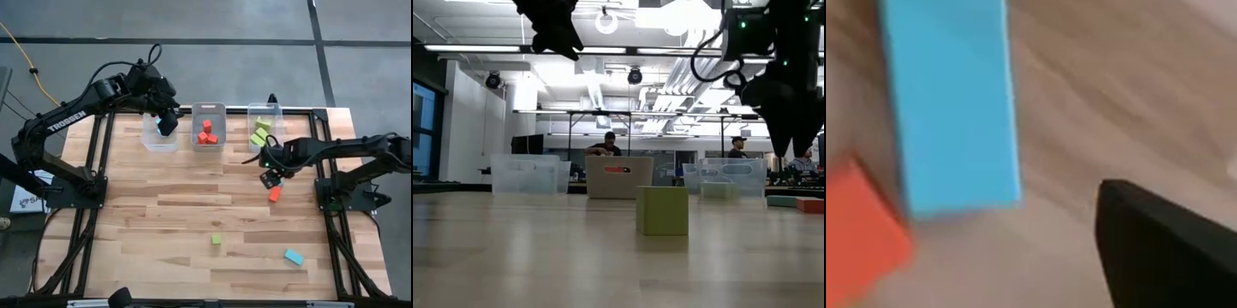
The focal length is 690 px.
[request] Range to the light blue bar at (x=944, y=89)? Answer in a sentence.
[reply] Seen from the camera, the light blue bar at (x=944, y=89) lies at a depth of 6.6 inches.
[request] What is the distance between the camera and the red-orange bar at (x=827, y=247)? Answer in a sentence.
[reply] The camera is separated from the red-orange bar at (x=827, y=247) by 6.7 inches.
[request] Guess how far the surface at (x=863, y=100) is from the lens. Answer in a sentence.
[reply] From where the picture was taken, the surface at (x=863, y=100) is about 7.0 inches away.
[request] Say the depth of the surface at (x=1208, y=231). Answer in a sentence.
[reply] The z-distance from the camera to the surface at (x=1208, y=231) is 3.7 inches.
